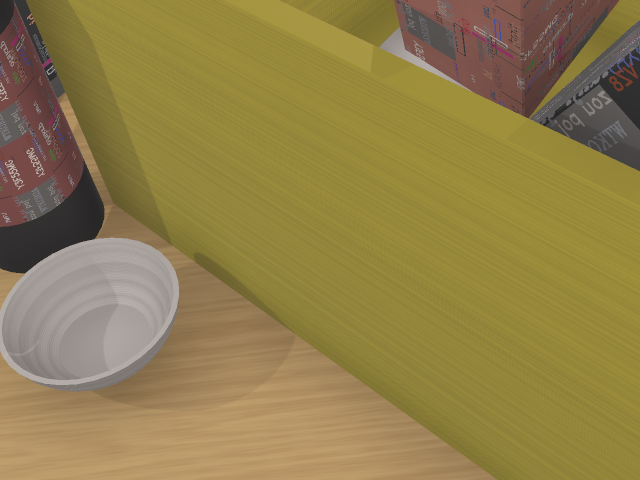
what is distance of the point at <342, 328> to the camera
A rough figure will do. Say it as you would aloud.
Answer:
Twenty-one inches
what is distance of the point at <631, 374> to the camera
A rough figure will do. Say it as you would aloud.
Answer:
Fourteen inches
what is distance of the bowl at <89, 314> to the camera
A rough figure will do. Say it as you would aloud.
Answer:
Twenty-four inches
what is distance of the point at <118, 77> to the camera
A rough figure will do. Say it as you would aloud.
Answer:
Twenty-one inches
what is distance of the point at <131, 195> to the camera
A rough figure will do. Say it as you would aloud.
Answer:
Twenty-five inches
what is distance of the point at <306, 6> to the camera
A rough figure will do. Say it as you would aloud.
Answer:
Twenty-eight inches
